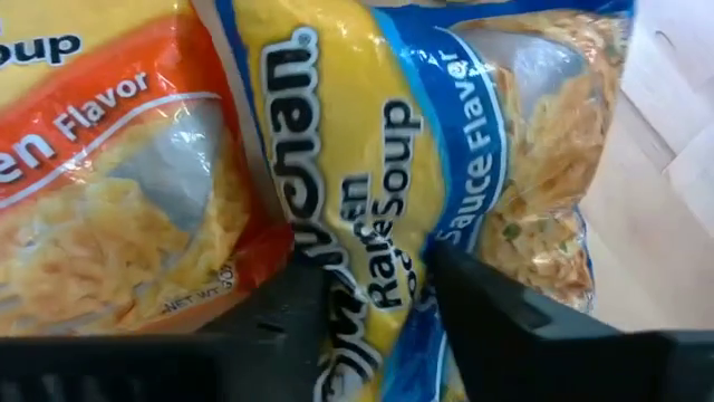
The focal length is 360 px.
Prompt: What's the distance to the spot at (x=144, y=302) from the camera position?
[1] 152 mm
[2] 86 mm
Response: 2

Prompt: What's the distance to the spot at (x=251, y=206) from the camera position?
[1] 27 mm
[2] 50 mm
[3] 176 mm
[4] 94 mm
Response: 4

Prompt: What's the distance to the spot at (x=280, y=276) from the camera position?
[1] 114 mm
[2] 56 mm
[3] 80 mm
[4] 162 mm
Response: 3

